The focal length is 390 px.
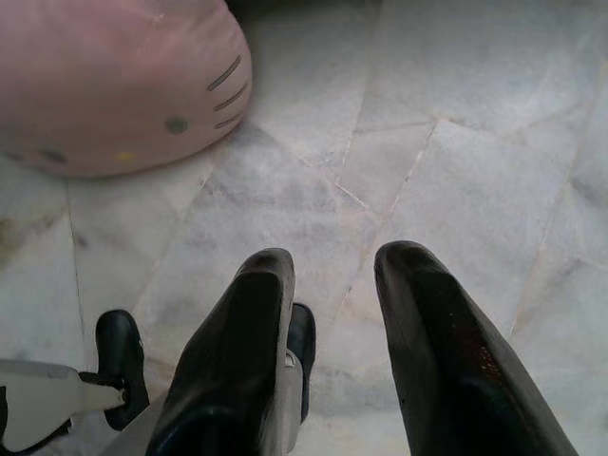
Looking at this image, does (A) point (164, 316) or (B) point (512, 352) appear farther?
(A) point (164, 316)

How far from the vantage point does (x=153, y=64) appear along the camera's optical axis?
0.484 meters

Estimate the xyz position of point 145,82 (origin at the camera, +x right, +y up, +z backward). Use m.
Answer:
(-0.203, 0.180, -0.498)

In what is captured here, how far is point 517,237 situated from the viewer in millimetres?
658

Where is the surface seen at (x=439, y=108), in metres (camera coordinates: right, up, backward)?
(0.245, 0.202, -0.692)

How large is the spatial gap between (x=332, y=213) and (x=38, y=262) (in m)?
0.535

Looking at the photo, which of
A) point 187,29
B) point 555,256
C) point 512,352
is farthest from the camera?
point 555,256

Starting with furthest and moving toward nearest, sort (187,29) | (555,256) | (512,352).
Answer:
(555,256) → (187,29) → (512,352)

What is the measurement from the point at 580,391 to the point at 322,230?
1.624ft

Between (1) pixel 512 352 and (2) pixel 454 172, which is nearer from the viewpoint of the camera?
(1) pixel 512 352

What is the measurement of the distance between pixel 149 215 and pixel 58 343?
27.4 centimetres

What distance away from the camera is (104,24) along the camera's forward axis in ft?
1.442

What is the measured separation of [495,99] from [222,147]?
1.637 feet

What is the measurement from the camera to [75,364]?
2.200ft

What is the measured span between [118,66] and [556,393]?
0.808 m

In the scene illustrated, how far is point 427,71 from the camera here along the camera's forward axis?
702 mm

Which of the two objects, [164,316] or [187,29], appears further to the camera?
[164,316]

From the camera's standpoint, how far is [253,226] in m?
0.681

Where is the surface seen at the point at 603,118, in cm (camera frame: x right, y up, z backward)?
(53.2, 18.2, -68.1)

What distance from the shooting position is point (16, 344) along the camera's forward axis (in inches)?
26.75

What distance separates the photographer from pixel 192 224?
0.687m

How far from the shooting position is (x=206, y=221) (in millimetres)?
686

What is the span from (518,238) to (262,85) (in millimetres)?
528
